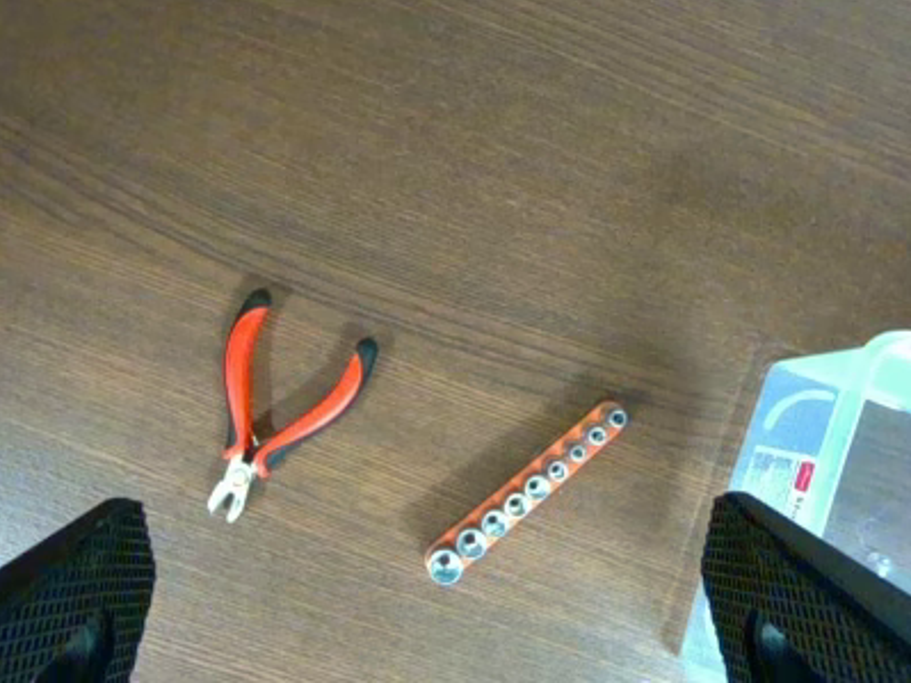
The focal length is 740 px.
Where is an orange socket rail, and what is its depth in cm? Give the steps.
Position in the image: (464, 544)
Endpoints: (429, 575), (621, 406)
Size in pixels = √((621 − 429)² + (575 − 406)²) = 256 px
Real size ≈ 12.4 cm
Depth = focal length × real size / size in pixels = 740 × 12.4 / 256 = 35.8 cm
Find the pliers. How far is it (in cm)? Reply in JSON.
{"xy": [252, 455], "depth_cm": 35.8}
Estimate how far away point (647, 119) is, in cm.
39.6
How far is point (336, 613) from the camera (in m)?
0.356
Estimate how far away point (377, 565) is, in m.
0.360
